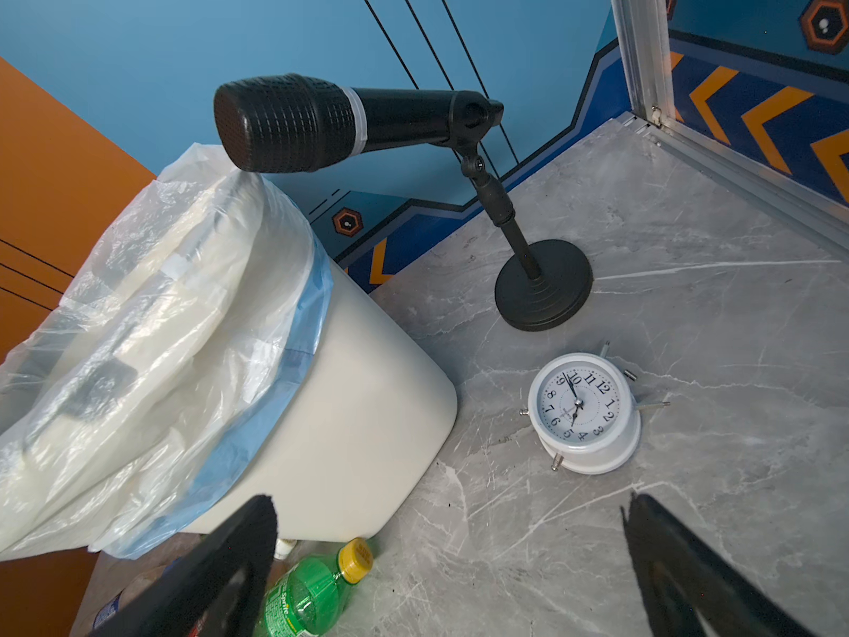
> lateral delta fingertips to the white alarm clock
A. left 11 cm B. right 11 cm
B.
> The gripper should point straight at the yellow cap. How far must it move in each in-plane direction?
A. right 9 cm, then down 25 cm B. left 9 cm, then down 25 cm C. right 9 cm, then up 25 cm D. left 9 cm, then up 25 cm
B.
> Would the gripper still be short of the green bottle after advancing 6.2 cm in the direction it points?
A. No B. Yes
B.
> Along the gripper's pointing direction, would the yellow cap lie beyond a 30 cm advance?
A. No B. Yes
A.
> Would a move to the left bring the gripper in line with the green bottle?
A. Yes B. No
A.
